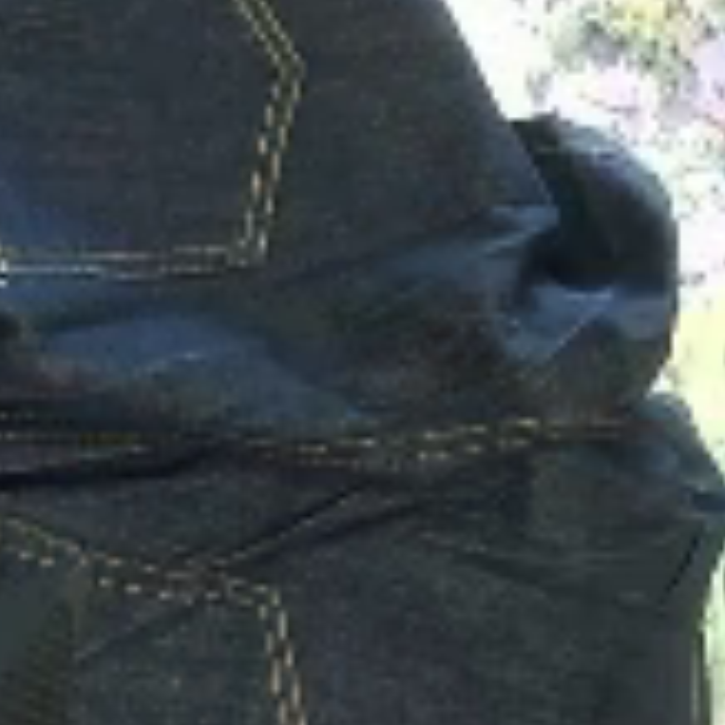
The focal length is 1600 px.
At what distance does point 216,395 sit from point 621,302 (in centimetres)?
13.5

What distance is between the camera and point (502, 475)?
479 mm

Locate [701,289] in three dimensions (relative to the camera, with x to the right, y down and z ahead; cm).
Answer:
(12.3, -2.7, 57.9)

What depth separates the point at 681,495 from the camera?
19.50 inches

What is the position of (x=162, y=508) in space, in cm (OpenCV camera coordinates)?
(-5.3, 3.9, 43.2)

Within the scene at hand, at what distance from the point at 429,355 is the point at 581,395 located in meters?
0.05

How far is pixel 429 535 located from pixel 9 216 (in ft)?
0.49

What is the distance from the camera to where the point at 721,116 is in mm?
609

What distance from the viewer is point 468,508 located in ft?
1.56

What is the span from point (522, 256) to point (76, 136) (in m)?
0.14

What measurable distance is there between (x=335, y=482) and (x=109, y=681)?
0.09m

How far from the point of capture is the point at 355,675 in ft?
1.48

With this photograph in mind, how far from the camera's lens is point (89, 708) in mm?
417

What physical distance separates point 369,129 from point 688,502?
5.99 inches

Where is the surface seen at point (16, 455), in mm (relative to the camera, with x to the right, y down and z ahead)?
(-88, 24, 411)

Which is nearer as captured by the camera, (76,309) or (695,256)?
(76,309)

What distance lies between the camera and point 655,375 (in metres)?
0.49

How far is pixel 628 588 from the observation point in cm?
48.6

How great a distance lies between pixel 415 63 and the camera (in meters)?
0.50
